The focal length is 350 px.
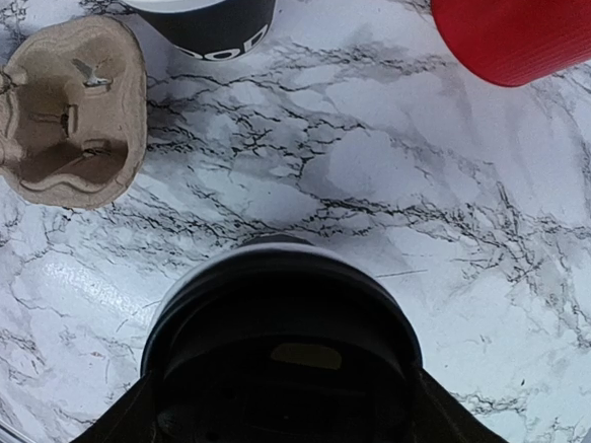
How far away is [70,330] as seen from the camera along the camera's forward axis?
0.209 meters

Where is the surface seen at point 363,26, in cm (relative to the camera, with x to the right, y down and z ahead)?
(4.5, -12.4, 19.8)

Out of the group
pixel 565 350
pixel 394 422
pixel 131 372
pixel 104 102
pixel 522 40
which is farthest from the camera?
pixel 565 350

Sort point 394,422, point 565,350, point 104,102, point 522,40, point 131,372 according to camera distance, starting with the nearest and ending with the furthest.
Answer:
point 394,422 → point 522,40 → point 104,102 → point 131,372 → point 565,350

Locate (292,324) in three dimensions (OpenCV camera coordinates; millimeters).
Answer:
(-1, 24, 78)

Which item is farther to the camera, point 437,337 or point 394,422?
point 437,337

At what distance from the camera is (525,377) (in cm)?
23.8

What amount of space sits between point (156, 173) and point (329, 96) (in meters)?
0.116

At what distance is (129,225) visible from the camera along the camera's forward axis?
0.203 m

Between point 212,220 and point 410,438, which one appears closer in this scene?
point 410,438

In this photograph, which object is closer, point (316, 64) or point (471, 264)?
point (316, 64)

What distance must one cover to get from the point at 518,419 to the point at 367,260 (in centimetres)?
23.0

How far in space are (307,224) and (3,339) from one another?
0.265 metres

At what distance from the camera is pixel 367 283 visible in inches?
3.56

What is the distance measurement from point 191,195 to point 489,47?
20.4cm

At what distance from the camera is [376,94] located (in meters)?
0.204

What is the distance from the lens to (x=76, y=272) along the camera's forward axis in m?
0.205

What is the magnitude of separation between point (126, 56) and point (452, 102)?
19.9cm

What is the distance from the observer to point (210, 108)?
0.653 feet

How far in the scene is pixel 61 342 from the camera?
0.209m

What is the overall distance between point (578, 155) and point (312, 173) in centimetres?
22.4

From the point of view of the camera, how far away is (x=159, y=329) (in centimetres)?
8.8

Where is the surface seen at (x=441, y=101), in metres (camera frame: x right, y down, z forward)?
(0.096, -0.077, 0.207)
